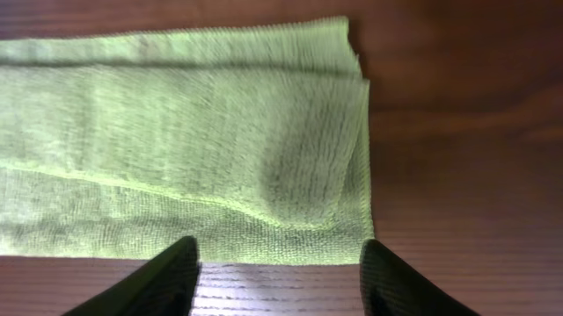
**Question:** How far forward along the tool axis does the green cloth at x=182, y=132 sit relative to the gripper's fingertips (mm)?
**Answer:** 80

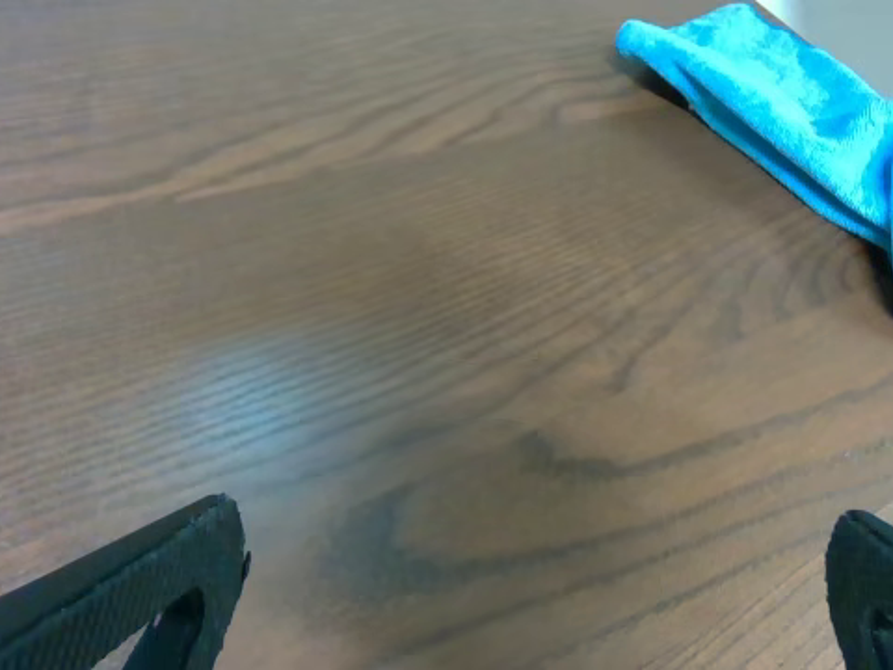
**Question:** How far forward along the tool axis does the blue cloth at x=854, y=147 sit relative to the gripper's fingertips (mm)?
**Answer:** 312

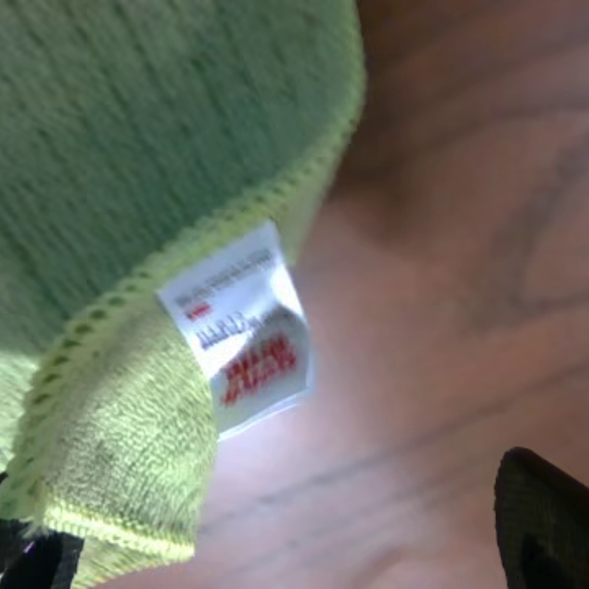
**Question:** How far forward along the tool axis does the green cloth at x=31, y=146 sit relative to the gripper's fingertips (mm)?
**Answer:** 24

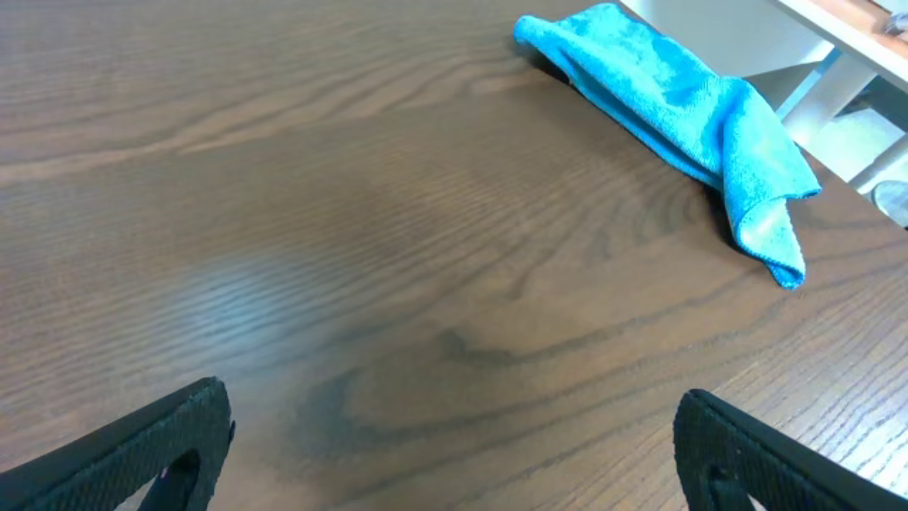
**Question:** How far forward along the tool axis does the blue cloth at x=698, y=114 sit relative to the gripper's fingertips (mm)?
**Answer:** 312

